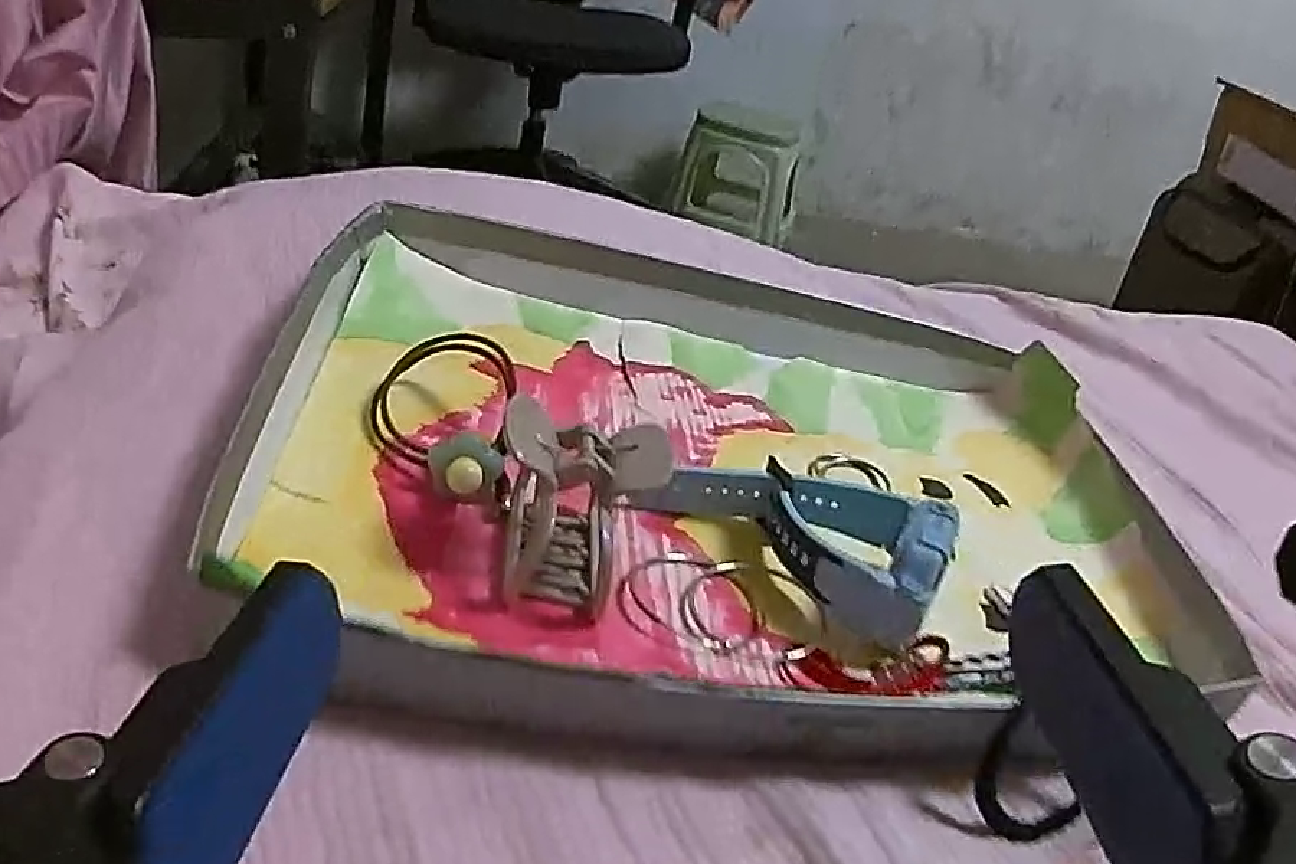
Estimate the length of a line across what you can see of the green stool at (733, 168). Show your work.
Real size ≈ 26.7 cm
Endpoints: (681, 152), (794, 188)
Apparent size = √((794 − 681)² + (188 − 152)²) = 119 px
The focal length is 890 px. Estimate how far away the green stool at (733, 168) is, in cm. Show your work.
Depth = focal length × real size ÷ apparent size = 890 × 26.7 ÷ 119 = 199.7 cm
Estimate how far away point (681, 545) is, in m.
0.29
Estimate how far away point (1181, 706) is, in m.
0.08
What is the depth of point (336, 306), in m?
0.34
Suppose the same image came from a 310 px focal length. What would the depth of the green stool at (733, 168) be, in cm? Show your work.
Depth = focal length × real size ÷ apparent size = 310 × 26.7 ÷ 119 = 69.6 cm
